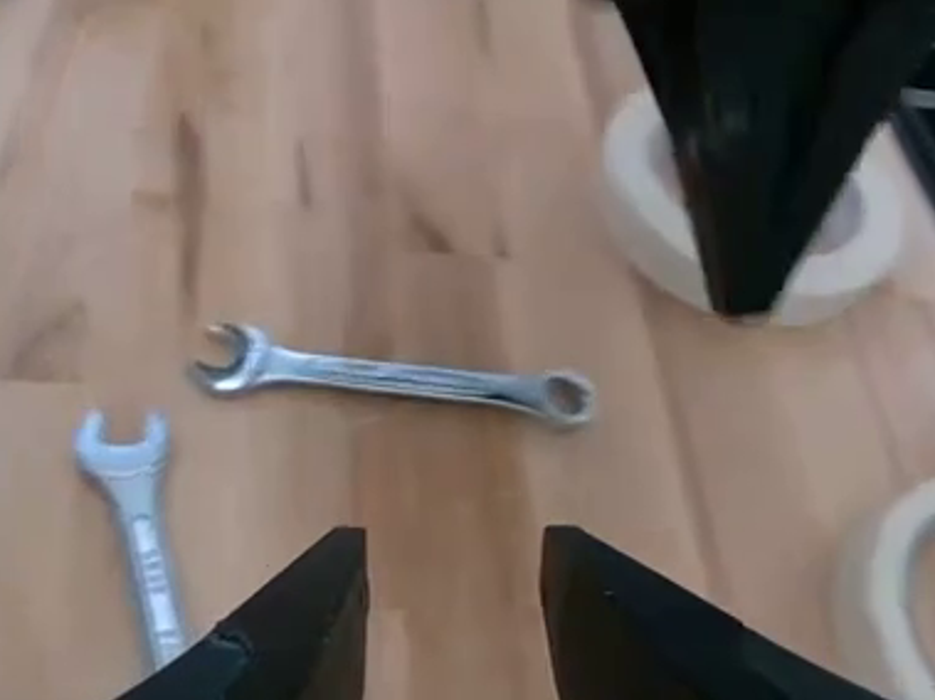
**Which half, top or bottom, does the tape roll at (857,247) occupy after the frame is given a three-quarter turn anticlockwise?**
bottom

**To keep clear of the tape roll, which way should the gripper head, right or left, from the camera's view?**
left

